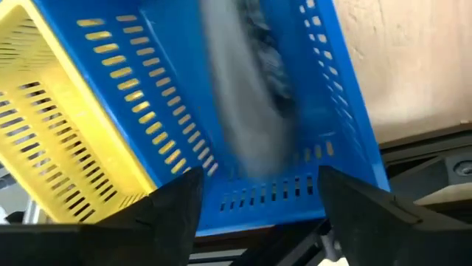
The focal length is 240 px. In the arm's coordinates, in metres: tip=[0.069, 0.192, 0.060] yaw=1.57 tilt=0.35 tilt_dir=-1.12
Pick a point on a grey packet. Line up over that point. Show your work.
Grey packet: at (247, 96)
Where the gripper would land: (276, 134)
Gap right in the picture ≈ -0.018 m
Gap up in the picture ≈ 0.022 m
Picture right, in the arm's axes = (cos(yaw), sin(yaw)) = (cos(1.57), sin(1.57)) = (0.001, 1.000)
Picture up, in the arm's axes = (-sin(yaw), cos(yaw)) = (-1.000, 0.001)
Move = gap right × picture right + gap up × picture up = -0.018 × (0.001, 1.000) + 0.022 × (-1.000, 0.001) = (-0.022, -0.018) m
Goal = tip + move = (0.069, 0.192) + (-0.022, -0.018) = (0.047, 0.174) m
Distance to move = √((-0.022)² + (-0.018)²) = 0.028 m
Lined up before moving (within 0.02 m)? 0.028 ≥ 0.02, so no
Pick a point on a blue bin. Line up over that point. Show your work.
Blue bin: at (324, 133)
Where the gripper would land: (276, 134)
Gap right in the picture ≈ 0.028 m
Gap up in the picture ≈ -0.004 m
Picture right, in the arm's axes = (cos(yaw), sin(yaw)) = (cos(1.57), sin(1.57)) = (0.001, 1.000)
Picture up, in the arm's axes = (-sin(yaw), cos(yaw)) = (-1.000, 0.001)
Move = gap right × picture right + gap up × picture up = 0.028 × (0.001, 1.000) + (-0.004) × (-1.000, 0.001) = (0.004, 0.028) m
Goal = tip + move = (0.069, 0.192) + (0.004, 0.028) = (0.073, 0.220) m
Distance to move = √(0.004² + 0.028²) = 0.028 m
Lined up before moving (within 0.02 m)? 0.028 ≥ 0.02, so no
